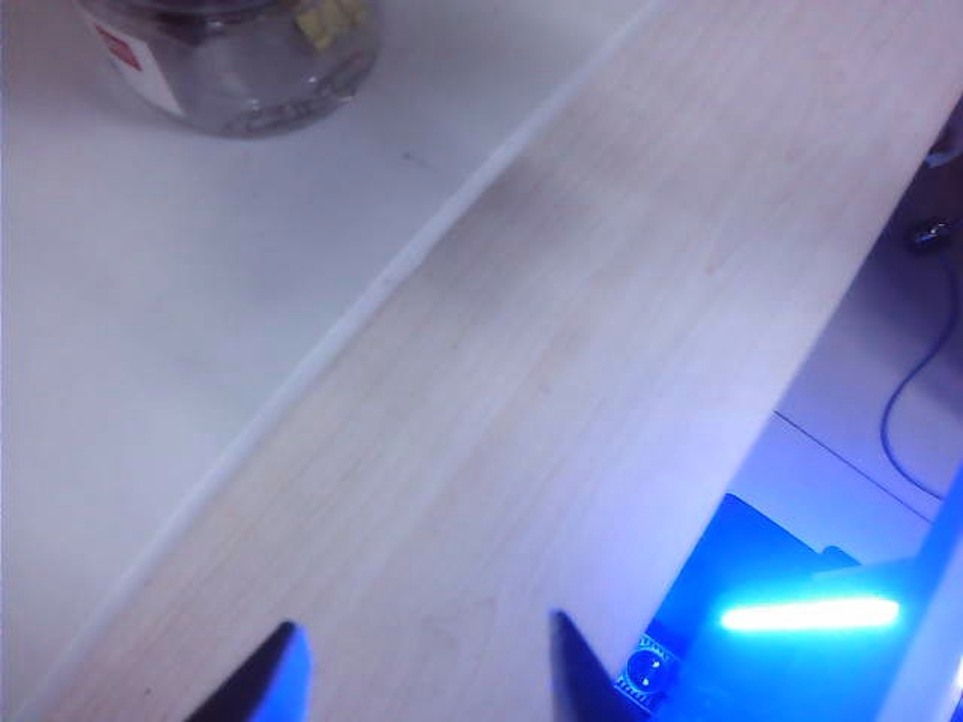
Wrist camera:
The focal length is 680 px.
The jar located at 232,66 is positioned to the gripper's left.
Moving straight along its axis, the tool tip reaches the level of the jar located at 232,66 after 18.9 cm.
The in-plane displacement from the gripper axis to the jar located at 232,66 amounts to 8.2 cm left and 5.4 cm up.
